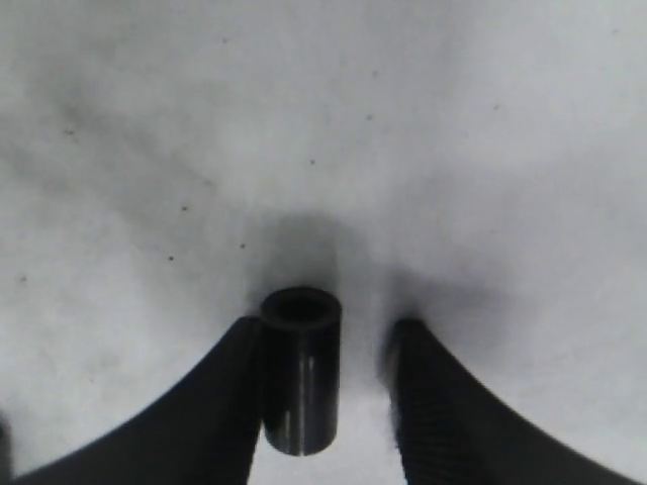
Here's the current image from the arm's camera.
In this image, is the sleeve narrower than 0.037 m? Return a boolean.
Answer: True
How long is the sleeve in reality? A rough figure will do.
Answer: 0.03 m
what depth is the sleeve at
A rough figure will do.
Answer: 0.10 m
